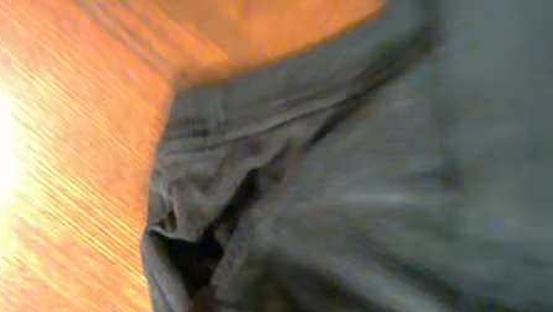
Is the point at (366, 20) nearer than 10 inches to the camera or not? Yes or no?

yes

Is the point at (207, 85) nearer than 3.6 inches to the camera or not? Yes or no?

no

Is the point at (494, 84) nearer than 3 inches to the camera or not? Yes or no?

no

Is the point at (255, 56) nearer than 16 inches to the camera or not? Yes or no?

yes

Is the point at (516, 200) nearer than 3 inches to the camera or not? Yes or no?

no

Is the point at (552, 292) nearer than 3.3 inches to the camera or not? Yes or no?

no

